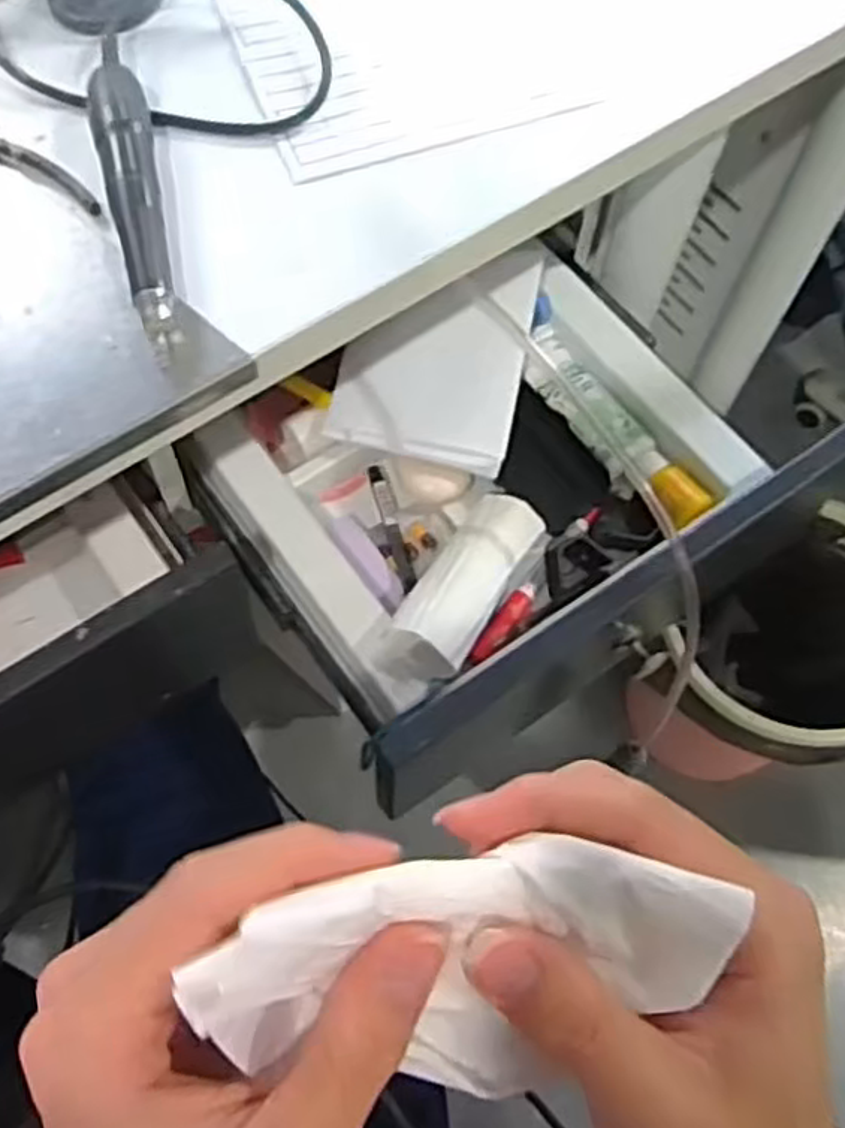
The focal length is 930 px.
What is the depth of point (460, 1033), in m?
0.183
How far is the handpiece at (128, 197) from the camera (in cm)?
43.1
